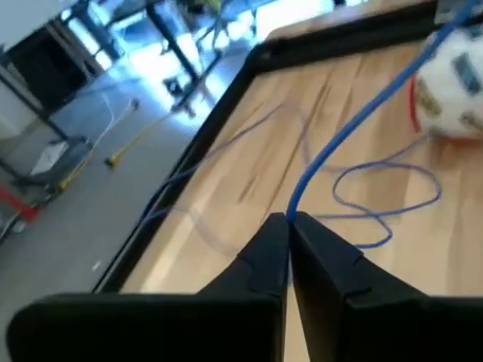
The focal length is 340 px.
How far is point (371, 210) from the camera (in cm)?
29.6
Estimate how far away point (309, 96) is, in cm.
46.2
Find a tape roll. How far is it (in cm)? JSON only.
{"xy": [466, 83], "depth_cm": 23.7}
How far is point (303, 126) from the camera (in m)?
0.42
